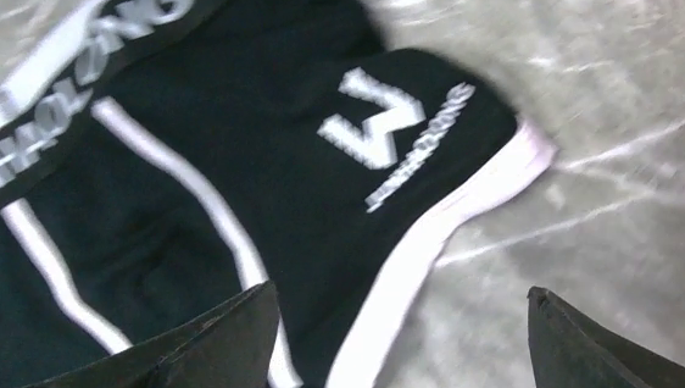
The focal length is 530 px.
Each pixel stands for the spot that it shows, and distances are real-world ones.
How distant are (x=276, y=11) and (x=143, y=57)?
0.062 m

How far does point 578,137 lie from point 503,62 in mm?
38

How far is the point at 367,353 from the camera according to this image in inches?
9.15

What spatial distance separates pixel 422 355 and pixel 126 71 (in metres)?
0.175

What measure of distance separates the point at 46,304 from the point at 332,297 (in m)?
0.163

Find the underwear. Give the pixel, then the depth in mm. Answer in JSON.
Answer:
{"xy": [196, 148], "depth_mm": 232}

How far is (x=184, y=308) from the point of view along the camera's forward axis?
0.831ft

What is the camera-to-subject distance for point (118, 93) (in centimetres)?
23.9

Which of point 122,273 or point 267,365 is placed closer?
point 267,365

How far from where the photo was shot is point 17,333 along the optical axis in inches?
12.03

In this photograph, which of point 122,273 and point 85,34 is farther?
point 122,273

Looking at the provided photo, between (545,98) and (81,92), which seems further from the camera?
(81,92)

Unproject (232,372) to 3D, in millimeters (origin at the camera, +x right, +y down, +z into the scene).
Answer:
(-23, 39, 116)

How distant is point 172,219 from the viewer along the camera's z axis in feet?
0.816

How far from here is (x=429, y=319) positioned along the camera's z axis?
228mm

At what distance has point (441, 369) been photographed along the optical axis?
233mm

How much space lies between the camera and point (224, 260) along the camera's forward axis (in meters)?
0.240

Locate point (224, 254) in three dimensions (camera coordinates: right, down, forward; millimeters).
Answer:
(-50, 27, 239)
